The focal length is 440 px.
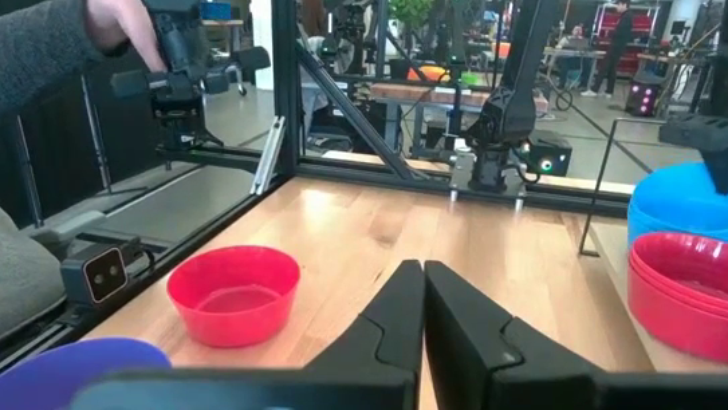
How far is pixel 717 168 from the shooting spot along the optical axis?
16.39 inches

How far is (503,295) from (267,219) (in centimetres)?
34.1

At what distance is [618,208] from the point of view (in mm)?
636

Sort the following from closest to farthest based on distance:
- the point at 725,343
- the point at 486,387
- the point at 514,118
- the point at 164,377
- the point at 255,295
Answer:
the point at 164,377 < the point at 486,387 < the point at 725,343 < the point at 255,295 < the point at 514,118

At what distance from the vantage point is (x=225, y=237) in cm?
56.6

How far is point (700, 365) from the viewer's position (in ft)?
1.026

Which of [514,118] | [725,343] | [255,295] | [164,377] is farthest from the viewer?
[514,118]

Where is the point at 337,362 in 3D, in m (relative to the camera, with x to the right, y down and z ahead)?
(-0.004, 0.021, 0.058)

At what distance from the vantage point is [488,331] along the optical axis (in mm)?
68

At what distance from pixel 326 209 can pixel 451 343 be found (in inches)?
23.32

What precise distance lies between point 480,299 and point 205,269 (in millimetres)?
397

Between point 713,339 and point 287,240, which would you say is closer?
point 713,339

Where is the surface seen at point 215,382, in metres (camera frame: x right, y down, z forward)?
(-0.012, 0.014, 0.034)

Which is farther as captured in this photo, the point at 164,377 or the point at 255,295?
the point at 255,295

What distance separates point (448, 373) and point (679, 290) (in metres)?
0.323

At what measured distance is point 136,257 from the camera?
0.456 metres

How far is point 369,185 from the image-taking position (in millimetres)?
761

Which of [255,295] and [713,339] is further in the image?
[255,295]

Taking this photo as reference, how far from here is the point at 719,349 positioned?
0.305 m

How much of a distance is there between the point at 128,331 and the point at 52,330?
58 mm

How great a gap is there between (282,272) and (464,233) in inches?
10.69

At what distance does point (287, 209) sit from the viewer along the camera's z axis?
66.0cm

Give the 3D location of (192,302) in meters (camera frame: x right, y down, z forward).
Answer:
(-0.163, 0.092, 0.417)
